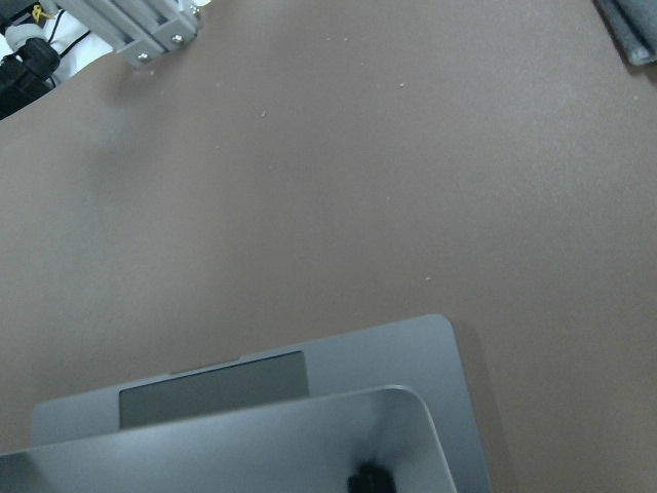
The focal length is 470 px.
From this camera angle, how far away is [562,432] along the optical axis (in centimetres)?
22.4

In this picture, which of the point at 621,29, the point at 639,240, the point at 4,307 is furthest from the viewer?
the point at 4,307

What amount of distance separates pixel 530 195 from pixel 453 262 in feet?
0.177

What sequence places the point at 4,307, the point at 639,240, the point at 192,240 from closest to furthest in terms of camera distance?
1. the point at 639,240
2. the point at 192,240
3. the point at 4,307

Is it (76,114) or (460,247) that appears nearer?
(460,247)

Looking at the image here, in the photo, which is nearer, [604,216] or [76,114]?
[604,216]

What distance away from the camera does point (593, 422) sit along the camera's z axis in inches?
8.66

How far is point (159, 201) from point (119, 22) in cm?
13.4

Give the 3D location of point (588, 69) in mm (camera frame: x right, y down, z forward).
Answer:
(142, -96, 259)

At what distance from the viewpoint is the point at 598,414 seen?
22.0cm

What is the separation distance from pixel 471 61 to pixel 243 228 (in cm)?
17.8

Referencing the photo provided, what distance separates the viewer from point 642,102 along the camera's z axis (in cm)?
24.5

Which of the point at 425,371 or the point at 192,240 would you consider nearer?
the point at 425,371

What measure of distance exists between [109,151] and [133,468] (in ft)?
0.792

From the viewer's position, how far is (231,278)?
314mm

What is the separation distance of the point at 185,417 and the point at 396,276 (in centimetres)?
15.6

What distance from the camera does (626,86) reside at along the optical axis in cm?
24.9

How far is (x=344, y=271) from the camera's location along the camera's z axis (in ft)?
0.935

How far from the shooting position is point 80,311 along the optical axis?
1.173 feet

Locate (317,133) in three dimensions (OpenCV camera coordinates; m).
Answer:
(-0.008, -0.074, 0.315)

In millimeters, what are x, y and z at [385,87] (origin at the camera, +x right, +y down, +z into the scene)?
(36, -101, 304)

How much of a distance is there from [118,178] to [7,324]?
151mm

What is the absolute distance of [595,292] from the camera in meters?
0.233
